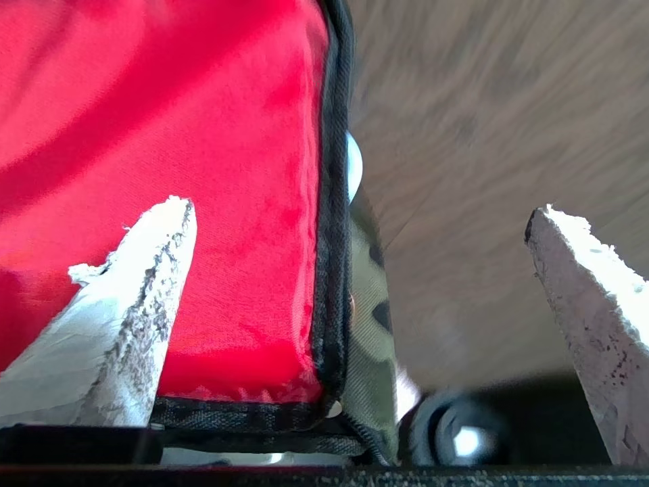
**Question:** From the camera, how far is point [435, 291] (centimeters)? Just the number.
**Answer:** 36.3

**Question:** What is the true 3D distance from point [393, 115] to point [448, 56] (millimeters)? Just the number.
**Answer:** 41

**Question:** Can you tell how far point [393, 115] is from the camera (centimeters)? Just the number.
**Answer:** 24.3

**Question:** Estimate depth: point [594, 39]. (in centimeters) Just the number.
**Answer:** 21.0

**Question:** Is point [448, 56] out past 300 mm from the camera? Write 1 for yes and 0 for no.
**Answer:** 0

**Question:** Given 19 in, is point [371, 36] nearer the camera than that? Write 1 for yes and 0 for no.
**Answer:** 1

